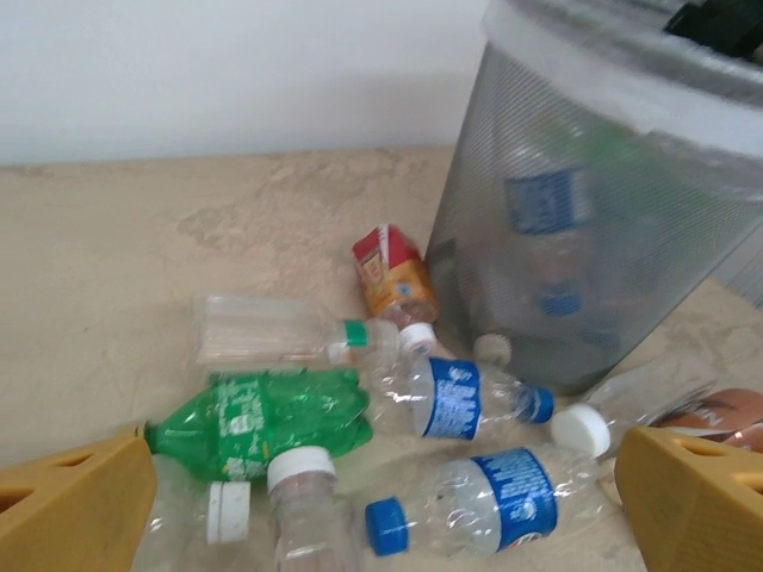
need to line up on the bin at 668,155, how much each way
No need to be exact. 16cm to the right, 2cm up
What direction, left or right, puts the gripper in line with the blue-labelled bottle at 546,200? right
The blue-labelled bottle at 546,200: how far in front of the fingers, along the direction the hand points? No need to be exact. around 23cm
Distance from the jaw tips to the bin at 668,155 along the approach axis? No need to be exact. around 19cm
